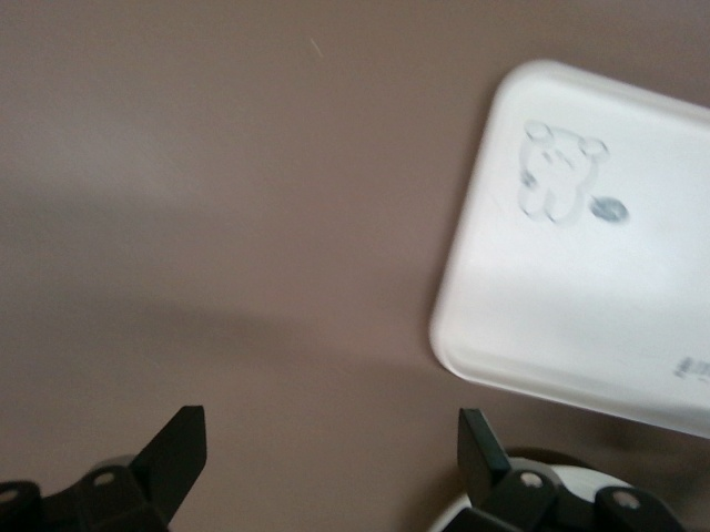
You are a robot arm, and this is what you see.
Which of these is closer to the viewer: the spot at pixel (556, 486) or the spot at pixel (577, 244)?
the spot at pixel (556, 486)
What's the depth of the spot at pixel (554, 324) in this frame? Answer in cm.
~30.1 centimeters
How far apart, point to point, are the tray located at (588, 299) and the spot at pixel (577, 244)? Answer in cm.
~4.0 centimeters
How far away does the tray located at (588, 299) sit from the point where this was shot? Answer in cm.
~30.1 centimeters
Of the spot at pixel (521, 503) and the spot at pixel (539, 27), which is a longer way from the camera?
the spot at pixel (539, 27)
